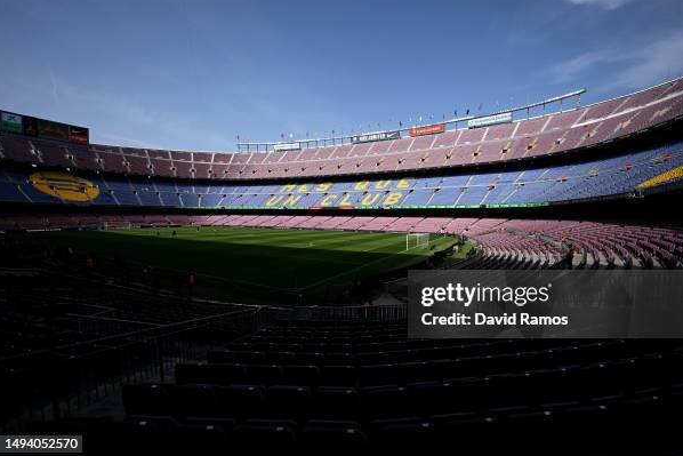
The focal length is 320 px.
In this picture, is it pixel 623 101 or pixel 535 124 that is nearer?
pixel 623 101

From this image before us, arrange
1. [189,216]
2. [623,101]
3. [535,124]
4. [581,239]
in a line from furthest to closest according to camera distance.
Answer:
[189,216] > [535,124] > [623,101] > [581,239]

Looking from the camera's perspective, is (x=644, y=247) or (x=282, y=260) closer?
(x=644, y=247)

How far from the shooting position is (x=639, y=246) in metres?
17.3

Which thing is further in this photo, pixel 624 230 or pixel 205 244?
pixel 205 244

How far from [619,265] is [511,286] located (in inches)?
229

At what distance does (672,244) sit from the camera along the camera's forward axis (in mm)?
16581

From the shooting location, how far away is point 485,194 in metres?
55.7

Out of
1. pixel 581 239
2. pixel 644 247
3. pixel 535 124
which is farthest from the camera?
pixel 535 124

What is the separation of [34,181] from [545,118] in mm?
98325

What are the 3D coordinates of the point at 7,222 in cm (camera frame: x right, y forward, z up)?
(-5337, 5228, 91)

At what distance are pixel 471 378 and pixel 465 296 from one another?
7.49 meters

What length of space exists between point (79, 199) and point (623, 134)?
91.5 meters

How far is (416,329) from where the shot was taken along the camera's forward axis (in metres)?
9.66

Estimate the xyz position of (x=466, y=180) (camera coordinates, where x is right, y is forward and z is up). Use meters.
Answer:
(24.46, 62.84, 9.36)

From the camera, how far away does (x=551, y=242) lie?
1047 inches

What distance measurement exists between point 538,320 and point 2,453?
35.6 feet

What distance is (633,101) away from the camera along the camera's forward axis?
154ft

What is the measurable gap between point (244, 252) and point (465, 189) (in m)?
43.4

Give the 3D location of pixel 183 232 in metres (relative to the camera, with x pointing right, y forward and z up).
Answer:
(-26.57, 54.68, -0.77)

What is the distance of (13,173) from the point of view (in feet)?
201

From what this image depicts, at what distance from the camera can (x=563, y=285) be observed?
10974 millimetres

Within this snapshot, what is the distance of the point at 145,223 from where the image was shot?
223 feet
